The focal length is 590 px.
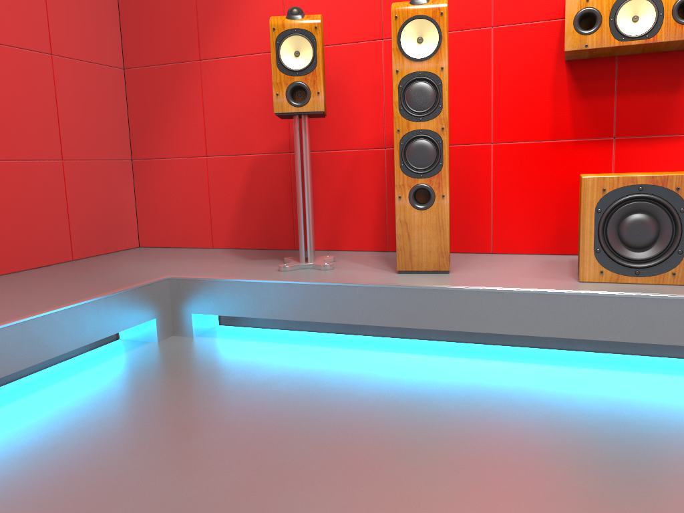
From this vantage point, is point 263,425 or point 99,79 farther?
point 99,79

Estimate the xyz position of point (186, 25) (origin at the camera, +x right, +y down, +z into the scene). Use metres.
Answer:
(-0.82, -1.22, 3.11)

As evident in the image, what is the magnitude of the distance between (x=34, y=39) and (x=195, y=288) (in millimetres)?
1451

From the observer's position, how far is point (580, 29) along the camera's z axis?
2.25m

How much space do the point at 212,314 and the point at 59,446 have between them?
3.09 feet

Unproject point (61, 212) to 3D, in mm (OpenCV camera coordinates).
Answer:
(-1379, -218, 2909)

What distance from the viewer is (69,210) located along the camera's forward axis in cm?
296

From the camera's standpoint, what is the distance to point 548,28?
2505 mm

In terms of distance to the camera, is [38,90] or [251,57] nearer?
[38,90]

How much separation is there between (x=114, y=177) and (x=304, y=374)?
1900 mm

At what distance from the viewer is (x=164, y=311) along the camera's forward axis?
7.91 ft

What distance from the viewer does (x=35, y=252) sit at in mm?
2771

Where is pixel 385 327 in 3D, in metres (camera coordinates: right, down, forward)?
(0.17, 0.28, 2.34)

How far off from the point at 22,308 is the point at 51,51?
1502mm

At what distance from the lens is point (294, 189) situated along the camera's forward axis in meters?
3.04

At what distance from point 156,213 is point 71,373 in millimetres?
1481

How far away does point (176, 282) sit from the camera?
7.95 feet

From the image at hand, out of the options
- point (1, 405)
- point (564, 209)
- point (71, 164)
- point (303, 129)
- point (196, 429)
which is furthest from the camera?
point (71, 164)

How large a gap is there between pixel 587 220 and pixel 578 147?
66cm

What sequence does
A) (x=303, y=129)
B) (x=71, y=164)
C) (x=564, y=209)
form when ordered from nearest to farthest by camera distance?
(x=303, y=129), (x=564, y=209), (x=71, y=164)

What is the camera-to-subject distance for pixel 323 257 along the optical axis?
104 inches

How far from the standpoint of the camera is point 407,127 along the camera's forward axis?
7.28 ft

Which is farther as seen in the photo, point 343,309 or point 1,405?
point 343,309
